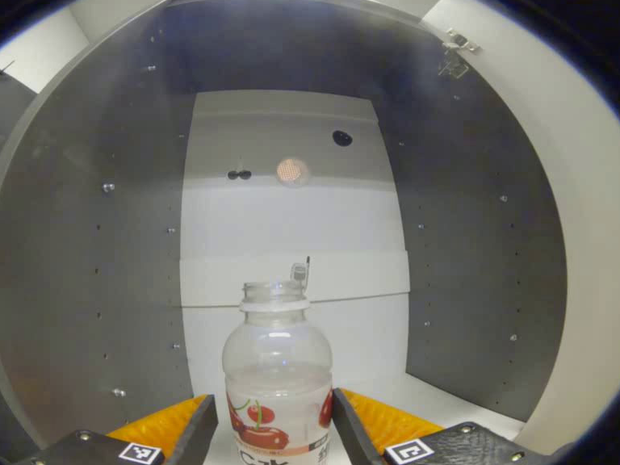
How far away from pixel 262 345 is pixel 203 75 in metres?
0.474

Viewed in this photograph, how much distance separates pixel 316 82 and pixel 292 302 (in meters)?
0.471

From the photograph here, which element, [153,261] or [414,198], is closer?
[153,261]

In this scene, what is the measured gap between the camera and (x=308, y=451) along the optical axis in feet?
0.318

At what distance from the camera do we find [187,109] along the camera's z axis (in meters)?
0.339

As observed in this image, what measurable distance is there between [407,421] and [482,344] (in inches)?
8.09

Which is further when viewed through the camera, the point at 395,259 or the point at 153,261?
the point at 395,259

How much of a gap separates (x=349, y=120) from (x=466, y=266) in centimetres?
35.1

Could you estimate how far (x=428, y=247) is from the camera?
0.344 meters

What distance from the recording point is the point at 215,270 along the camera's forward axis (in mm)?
317

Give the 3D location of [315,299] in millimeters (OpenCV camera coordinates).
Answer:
(9, 103, 339)

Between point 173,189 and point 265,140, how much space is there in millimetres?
178

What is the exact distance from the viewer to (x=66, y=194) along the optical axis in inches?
3.52

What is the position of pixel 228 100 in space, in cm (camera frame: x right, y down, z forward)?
(-13.8, -28.3, 40.2)

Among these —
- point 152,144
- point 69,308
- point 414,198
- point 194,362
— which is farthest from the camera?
point 414,198

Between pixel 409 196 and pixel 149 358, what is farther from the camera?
pixel 409 196

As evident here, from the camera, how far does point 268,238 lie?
349 millimetres

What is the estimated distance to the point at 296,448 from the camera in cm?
9.4

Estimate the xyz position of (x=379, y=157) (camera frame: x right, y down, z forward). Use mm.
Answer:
(128, -153, 437)

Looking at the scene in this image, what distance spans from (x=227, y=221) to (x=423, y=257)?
28.7 cm

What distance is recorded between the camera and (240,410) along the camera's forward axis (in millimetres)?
100

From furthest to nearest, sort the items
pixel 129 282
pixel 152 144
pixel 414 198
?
pixel 414 198, pixel 152 144, pixel 129 282

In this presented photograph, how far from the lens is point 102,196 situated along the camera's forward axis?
12.8 cm
